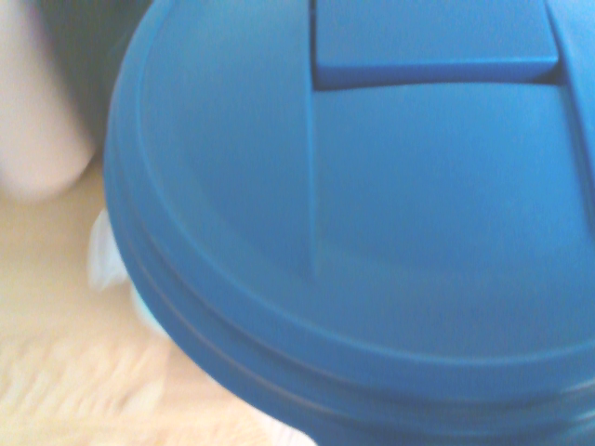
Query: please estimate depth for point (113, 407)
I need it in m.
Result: Depth: 0.353 m.
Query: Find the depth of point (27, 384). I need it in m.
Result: Roughly 0.357 m from the viewpoint.
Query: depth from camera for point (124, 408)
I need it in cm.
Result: The depth is 35.3 cm.
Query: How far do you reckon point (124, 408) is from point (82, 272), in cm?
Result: About 10.1 cm apart.
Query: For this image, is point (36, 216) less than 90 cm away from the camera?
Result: yes
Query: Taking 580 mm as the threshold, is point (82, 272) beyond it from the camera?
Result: no
